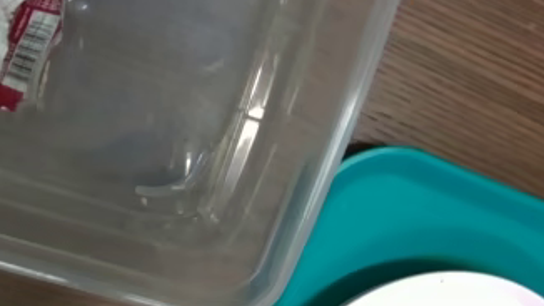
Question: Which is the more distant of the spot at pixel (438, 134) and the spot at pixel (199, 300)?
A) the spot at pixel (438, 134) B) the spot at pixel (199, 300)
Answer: A)

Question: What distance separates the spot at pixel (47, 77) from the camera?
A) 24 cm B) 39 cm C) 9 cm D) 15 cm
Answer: A)

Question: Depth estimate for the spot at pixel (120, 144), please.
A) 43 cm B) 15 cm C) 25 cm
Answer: C)

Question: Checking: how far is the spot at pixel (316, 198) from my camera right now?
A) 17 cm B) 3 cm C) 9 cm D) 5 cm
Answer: A)

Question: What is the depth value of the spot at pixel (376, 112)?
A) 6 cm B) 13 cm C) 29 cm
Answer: C)

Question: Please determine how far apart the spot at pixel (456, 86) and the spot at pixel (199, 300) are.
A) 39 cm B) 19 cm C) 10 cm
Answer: B)

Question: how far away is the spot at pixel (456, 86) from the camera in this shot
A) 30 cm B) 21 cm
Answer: A)

